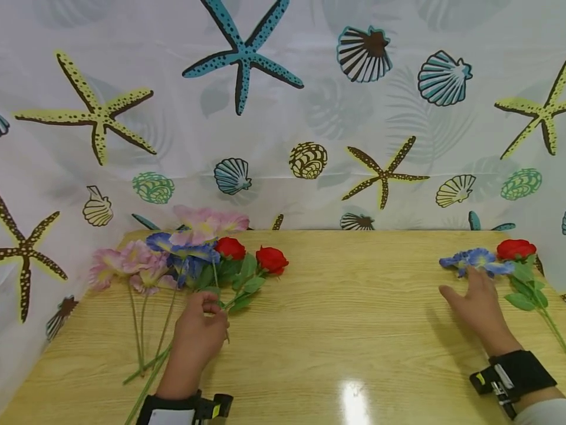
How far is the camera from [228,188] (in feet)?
2.271

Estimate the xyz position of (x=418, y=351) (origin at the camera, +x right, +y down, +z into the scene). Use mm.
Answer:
(241, 275, 506)

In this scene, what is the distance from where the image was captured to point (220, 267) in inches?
26.21

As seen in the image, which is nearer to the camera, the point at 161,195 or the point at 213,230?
the point at 213,230

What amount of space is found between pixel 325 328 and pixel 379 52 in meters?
0.547

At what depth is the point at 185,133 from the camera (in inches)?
23.86

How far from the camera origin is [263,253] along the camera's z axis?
645 mm

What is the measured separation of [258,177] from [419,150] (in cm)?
35.0

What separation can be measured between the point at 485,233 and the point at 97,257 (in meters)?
0.933

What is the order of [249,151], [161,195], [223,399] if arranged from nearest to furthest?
[223,399] < [249,151] < [161,195]

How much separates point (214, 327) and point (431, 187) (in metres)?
0.555

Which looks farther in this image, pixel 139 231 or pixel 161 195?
pixel 139 231

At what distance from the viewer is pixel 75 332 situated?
584 millimetres

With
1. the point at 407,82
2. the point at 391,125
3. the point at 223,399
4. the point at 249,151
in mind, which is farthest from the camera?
the point at 249,151

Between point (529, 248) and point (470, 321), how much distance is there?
0.326 metres

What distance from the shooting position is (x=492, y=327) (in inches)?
16.18

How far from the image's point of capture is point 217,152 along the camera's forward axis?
2.075 feet

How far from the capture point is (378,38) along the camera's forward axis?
462 millimetres

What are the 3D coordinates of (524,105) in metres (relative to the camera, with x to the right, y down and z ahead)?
(0.461, -0.227, 0.522)

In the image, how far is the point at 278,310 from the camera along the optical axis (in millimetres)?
591

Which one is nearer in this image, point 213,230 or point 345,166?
point 213,230

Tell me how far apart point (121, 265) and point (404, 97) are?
2.181 feet

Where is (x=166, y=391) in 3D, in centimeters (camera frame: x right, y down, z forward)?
(-13.7, 23.4, 36.6)
